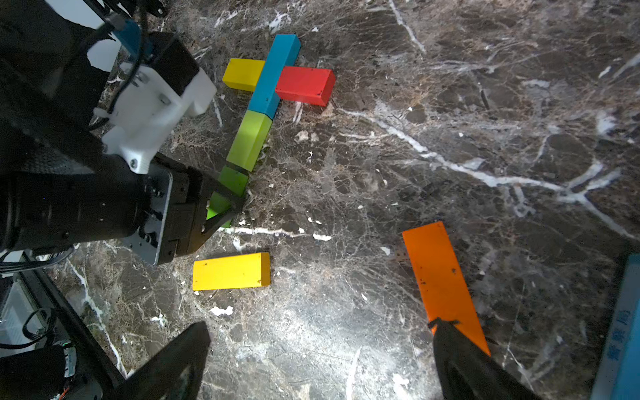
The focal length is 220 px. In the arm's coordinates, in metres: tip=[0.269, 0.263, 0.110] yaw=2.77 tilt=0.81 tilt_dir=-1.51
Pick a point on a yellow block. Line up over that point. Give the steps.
Yellow block: pixel (238, 271)
Spot straight below the gripper: (366, 303)
Gap right in the picture ~ -0.121 m
Gap up in the picture ~ 0.022 m
Picture right, in the arm's axes = (cos(yaw), sin(yaw)) = (cos(2.77), sin(2.77)) = (-0.932, 0.363)
Picture up, in the arm's axes = (-sin(yaw), cos(yaw)) = (-0.363, -0.932)
Move = gap right * picture right + gap up * picture up = -0.121 * (-0.932, 0.363) + 0.022 * (-0.363, -0.932) = (0.105, -0.064) m
Target = tip + move = (0.269, 0.263) + (0.105, -0.064) = (0.374, 0.199) m
Length of the move = sqrt(0.105**2 + (-0.064)**2) = 0.123 m
Lined up already (within 0.02 m)? 0.123 >= 0.02, so no
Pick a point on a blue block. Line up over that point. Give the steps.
Blue block: pixel (283, 54)
Spot straight below the gripper: (366, 303)
Gap right in the picture ~ -0.077 m
Gap up in the picture ~ 0.239 m
Picture right, in the arm's axes = (cos(yaw), sin(yaw)) = (cos(2.77), sin(2.77)) = (-0.932, 0.363)
Picture up, in the arm's axes = (-sin(yaw), cos(yaw)) = (-0.363, -0.932)
Move = gap right * picture right + gap up * picture up = -0.077 * (-0.932, 0.363) + 0.239 * (-0.363, -0.932) = (-0.015, -0.251) m
Target = tip + move = (0.269, 0.263) + (-0.015, -0.251) = (0.254, 0.012) m
Length of the move = sqrt((-0.015)**2 + (-0.251)**2) = 0.251 m
Lined up already (within 0.02 m)? 0.251 >= 0.02, so no
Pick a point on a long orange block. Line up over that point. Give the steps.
Long orange block: pixel (445, 295)
Spot straight below the gripper: (366, 303)
Gap right in the picture ~ 0.057 m
Gap up in the picture ~ 0.009 m
Picture right, in the arm's axes = (cos(yaw), sin(yaw)) = (cos(2.77), sin(2.77)) = (-0.932, 0.363)
Picture up, in the arm's axes = (-sin(yaw), cos(yaw)) = (-0.363, -0.932)
Move = gap right * picture right + gap up * picture up = 0.057 * (-0.932, 0.363) + 0.009 * (-0.363, -0.932) = (-0.056, 0.012) m
Target = tip + move = (0.269, 0.263) + (-0.056, 0.012) = (0.213, 0.275) m
Length of the move = sqrt((-0.056)**2 + 0.012**2) = 0.057 m
Lined up already (within 0.02 m)? 0.057 >= 0.02, so no
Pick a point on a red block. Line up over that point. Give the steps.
Red block: pixel (305, 85)
Spot straight below the gripper: (366, 303)
Gap right in the picture ~ -0.050 m
Gap up in the picture ~ 0.194 m
Picture right, in the arm's axes = (cos(yaw), sin(yaw)) = (cos(2.77), sin(2.77)) = (-0.932, 0.363)
Picture up, in the arm's axes = (-sin(yaw), cos(yaw)) = (-0.363, -0.932)
Move = gap right * picture right + gap up * picture up = -0.050 * (-0.932, 0.363) + 0.194 * (-0.363, -0.932) = (-0.024, -0.199) m
Target = tip + move = (0.269, 0.263) + (-0.024, -0.199) = (0.245, 0.064) m
Length of the move = sqrt((-0.024)**2 + (-0.199)**2) = 0.200 m
Lined up already (within 0.02 m)? 0.200 >= 0.02, so no
